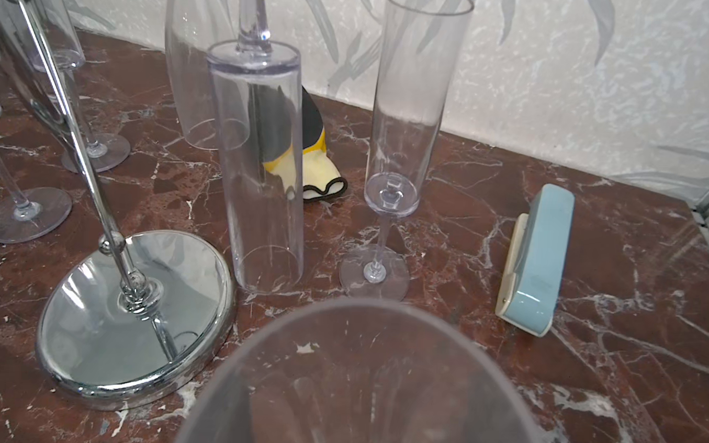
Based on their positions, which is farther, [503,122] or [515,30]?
[503,122]

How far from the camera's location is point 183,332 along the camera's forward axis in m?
0.286

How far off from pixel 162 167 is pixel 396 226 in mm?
291

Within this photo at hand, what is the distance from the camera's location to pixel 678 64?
438 millimetres

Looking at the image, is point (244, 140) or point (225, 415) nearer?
point (225, 415)

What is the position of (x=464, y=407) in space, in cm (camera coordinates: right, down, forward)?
(2.0, 3.2, 6.8)

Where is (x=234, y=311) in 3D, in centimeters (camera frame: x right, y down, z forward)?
(-10.5, 7.2, 31.3)

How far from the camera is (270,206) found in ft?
0.682

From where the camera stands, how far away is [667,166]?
1.708ft

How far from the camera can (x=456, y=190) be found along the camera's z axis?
0.460 metres

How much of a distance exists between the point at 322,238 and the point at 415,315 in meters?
0.316

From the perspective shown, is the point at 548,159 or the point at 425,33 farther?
the point at 548,159

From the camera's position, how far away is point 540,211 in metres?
0.360

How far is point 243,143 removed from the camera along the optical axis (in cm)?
17.4

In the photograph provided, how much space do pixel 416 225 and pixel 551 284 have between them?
0.485ft

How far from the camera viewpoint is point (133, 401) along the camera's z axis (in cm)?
26.4

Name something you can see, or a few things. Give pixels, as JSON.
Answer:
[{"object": "wine glass rack", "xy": [103, 331]}]

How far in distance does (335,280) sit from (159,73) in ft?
1.516
